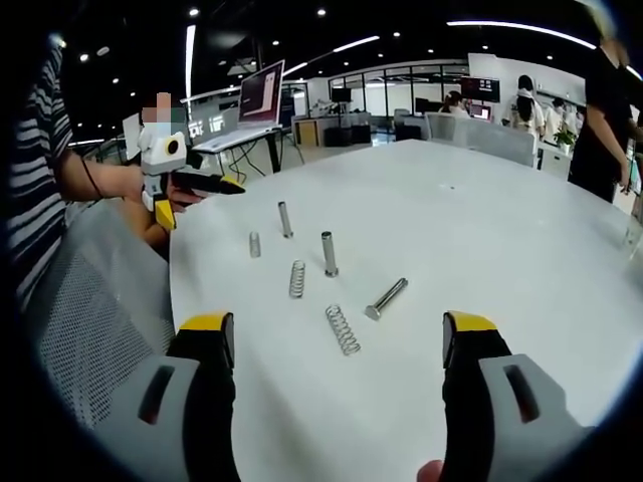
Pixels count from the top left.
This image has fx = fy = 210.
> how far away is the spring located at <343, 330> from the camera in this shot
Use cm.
18.9 centimeters
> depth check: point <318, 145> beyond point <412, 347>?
Yes
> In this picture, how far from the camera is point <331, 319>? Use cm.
20.2 centimeters
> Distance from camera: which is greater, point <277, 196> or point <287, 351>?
Point <277, 196>
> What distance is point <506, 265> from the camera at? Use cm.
23.1 centimeters
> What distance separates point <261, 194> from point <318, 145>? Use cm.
445.7 centimeters
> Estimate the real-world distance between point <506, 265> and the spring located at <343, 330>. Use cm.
25.5 centimeters
